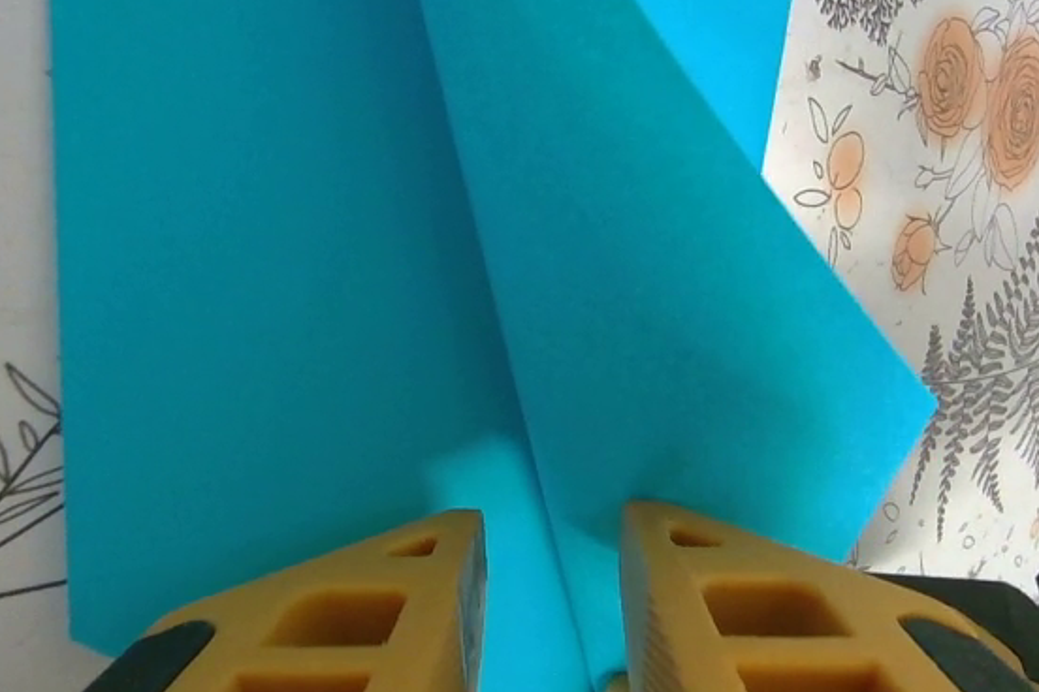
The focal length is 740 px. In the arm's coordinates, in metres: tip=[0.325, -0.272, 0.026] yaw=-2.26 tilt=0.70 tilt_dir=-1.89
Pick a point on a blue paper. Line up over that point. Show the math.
Blue paper: at (283, 190)
Spot straight below the gripper: (492, 498)
Offset right in the picture ≈ -0.025 m
Offset up in the picture ≈ 0.046 m
Picture right, in the arm's axes = (cos(yaw), sin(yaw)) = (cos(-2.26), sin(-2.26)) = (-0.636, -0.772)
Picture up, in the arm's axes = (-sin(yaw), cos(yaw)) = (0.772, -0.636)
Move = offset right * picture right + offset up * picture up = -0.025 * (-0.636, -0.772) + 0.046 * (0.772, -0.636) = (0.051, -0.010) m
Target = tip + move = (0.325, -0.272) + (0.051, -0.010) = (0.376, -0.282) m
Length of the move = sqrt(0.051^2 + (-0.010)^2) = 0.052 m
Lined up before the move (within 0.02 m)? 0.052 >= 0.02, so no
